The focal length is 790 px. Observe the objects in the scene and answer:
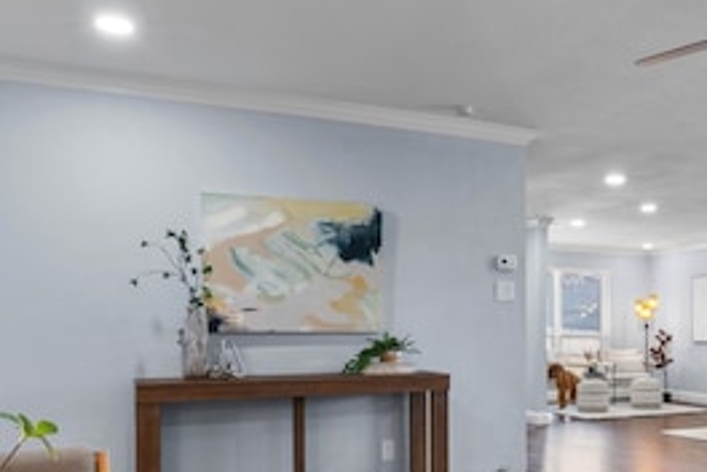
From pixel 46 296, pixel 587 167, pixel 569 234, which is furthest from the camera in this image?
pixel 569 234

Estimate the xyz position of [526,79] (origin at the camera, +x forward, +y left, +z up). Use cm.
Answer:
(408, -91, 80)

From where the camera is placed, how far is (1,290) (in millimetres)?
4276

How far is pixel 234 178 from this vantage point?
15.1 feet

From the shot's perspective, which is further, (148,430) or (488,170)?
(488,170)

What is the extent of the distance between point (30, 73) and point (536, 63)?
248 centimetres

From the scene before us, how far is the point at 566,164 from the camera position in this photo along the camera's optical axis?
6.03 meters

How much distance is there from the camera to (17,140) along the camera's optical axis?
4380 millimetres

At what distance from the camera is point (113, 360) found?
4360mm

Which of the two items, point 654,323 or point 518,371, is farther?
point 654,323

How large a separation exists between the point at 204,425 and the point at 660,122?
10.5 ft

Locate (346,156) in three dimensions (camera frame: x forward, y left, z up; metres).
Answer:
(4.80, 0.00, 0.45)

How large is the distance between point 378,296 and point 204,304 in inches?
38.4

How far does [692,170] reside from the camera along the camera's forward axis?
238 inches

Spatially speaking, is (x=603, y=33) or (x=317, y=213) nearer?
(x=603, y=33)

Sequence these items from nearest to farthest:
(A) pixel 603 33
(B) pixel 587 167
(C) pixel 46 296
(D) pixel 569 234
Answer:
(A) pixel 603 33 → (C) pixel 46 296 → (B) pixel 587 167 → (D) pixel 569 234

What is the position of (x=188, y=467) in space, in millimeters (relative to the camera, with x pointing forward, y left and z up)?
(4365, 851, -1256)

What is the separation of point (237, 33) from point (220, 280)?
1.38 m

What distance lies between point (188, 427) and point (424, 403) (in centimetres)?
128

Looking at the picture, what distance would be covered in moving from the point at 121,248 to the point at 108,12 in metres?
1.29

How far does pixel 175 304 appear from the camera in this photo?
4.47 m

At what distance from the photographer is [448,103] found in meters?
4.57

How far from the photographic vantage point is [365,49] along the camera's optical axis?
3818 mm
